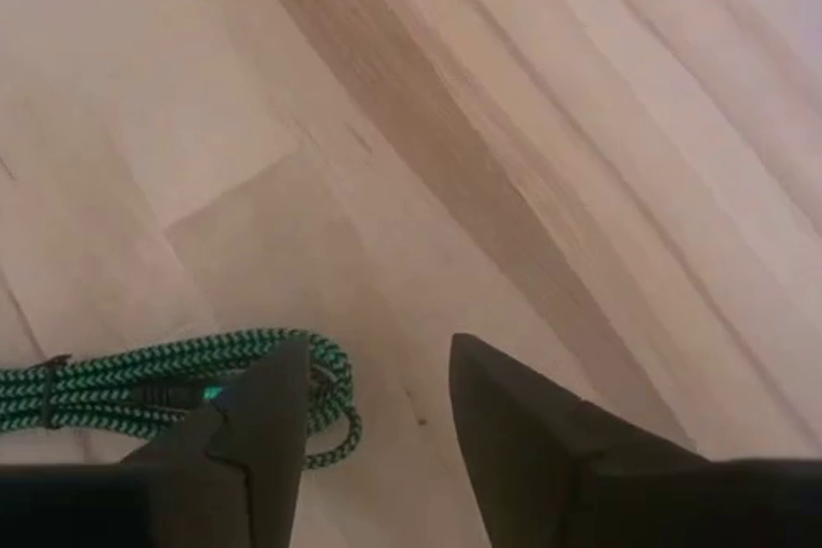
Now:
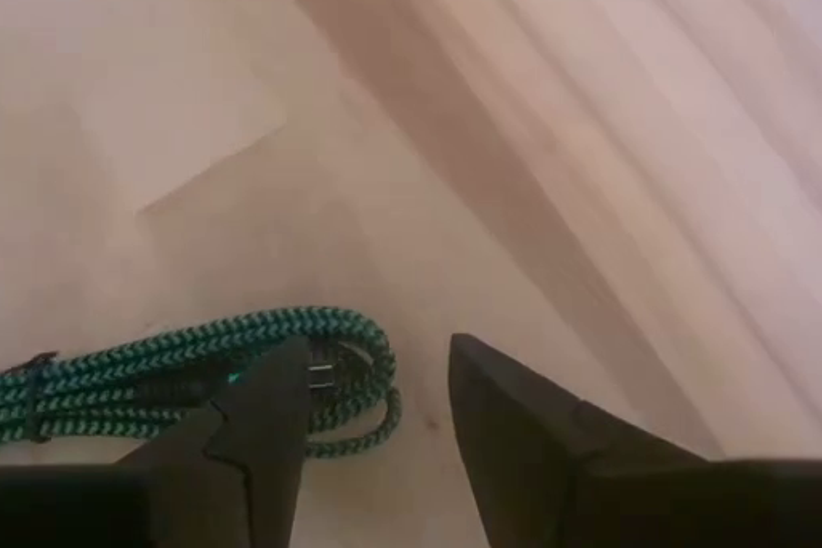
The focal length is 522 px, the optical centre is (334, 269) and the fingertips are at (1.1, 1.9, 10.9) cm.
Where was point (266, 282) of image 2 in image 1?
[275, 292]
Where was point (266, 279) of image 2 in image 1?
[275, 289]
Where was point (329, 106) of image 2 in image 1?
[335, 136]
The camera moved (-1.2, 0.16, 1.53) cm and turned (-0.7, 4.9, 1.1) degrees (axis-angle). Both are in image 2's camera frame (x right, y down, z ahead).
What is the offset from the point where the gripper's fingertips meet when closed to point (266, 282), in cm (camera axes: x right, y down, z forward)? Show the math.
Same point in image 1: (275, 292)
Lens distortion: small
Corrected for the turn = (275, 292) rotated by (0.7, -4.9, -1.1) degrees = (230, 287)
Shift in x = 230 - 266 = -36 px
Pixels from centre = 230 - 334 = -104 px
Depth = (focal length * move right - pixels from centre * move ahead) / shift = (522 * (-1.2) - (-104) * 1.53) / (-36) = (-626.4 - (-159.12)) / (-36) = -467.28 / (-36) = 13.0 cm
Right of the camera = (x - centre x) * depth / focal length = (266 - 334) * 13.0 / 522 = -1.7 cm
Down from the camera = (y - centre y) * depth / focal length = (282 - 269) * 13.0 / 522 = 0.3 cm
From the fingertips = (right, down, depth) - fingertips = (-1.7, 0.3, 13.0) - (1.1, 1.9, 10.9) = (-2.8, -1.6, 2.1) cm
Between the fingers? no
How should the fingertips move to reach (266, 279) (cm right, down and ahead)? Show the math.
Same point in image 1: (275, 289)
Lens distortion: small
Corrected for the turn = (275, 289) rotated by (0.7, -4.9, -1.1) degrees = (230, 284)
Shift in x = 230 - 266 = -36 px
Pixels from centre = 230 - 334 = -104 px
Depth = (focal length * move right - pixels from centre * move ahead) / shift = (522 * (-1.2) - (-104) * 1.53) / (-36) = (-626.4 - (-159.12)) / (-36) = -467.28 / (-36) = 13.0 cm
Right of the camera = (x - centre x) * depth / focal length = (266 - 334) * 13.0 / 522 = -1.7 cm
Down from the camera = (y - centre y) * depth / focal length = (279 - 269) * 13.0 / 522 = 0.2 cm
From the fingertips = (right, down, depth) - fingertips = (-1.7, 0.2, 13.0) - (1.1, 1.9, 10.9) = (-2.8, -1.7, 2.1) cm
Between the fingers? no
